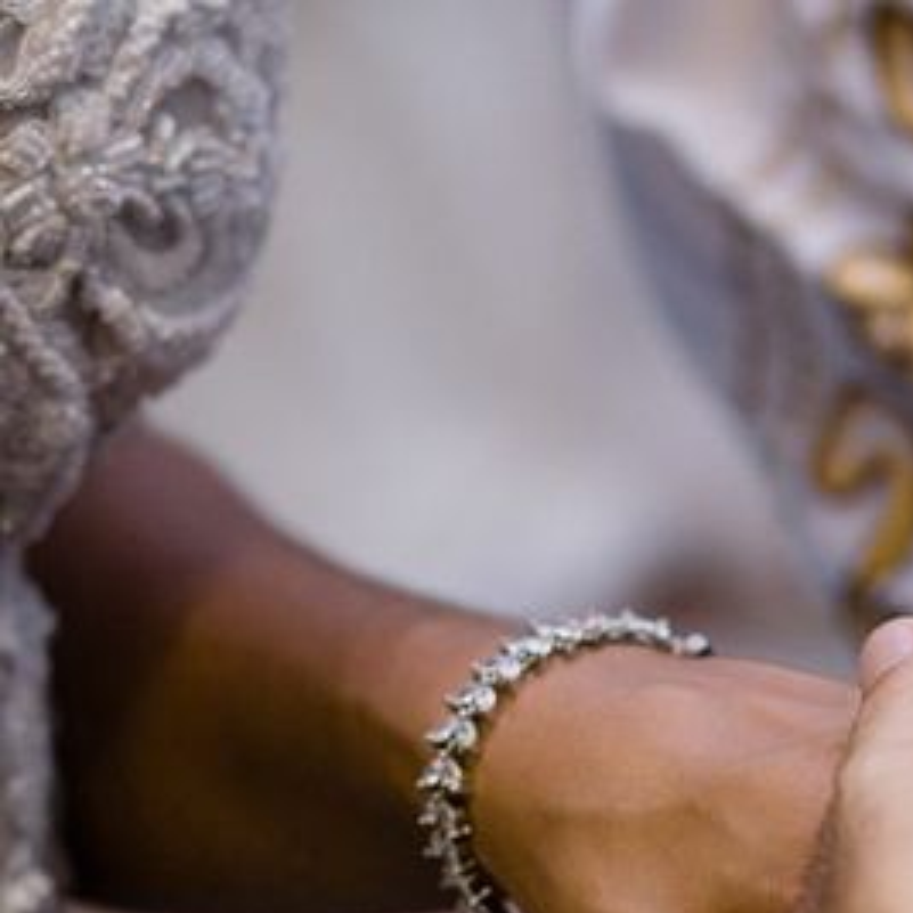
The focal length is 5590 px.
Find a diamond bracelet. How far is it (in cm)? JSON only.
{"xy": [463, 757], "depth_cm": 99.5}
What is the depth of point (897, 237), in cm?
122.9
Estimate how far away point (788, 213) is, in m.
1.237
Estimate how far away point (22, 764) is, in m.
1.003
